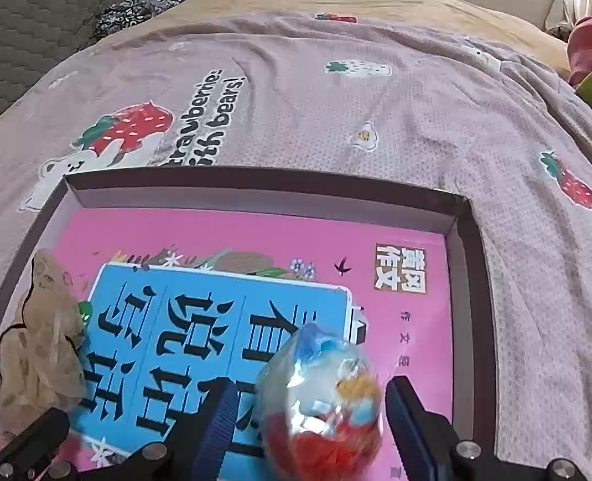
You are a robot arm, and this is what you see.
the depth at the spot at pixel (204, 423) in centimeters?
8.2 cm.

the depth at the spot at pixel (398, 77) in centimeters?
34.7 cm.

the depth at the spot at pixel (357, 302) in centimeters?
18.1 cm.

the depth at the spot at pixel (511, 353) in centimeters?
16.1 cm.

the depth at the spot at pixel (570, 124) in centimeters?
29.9 cm.

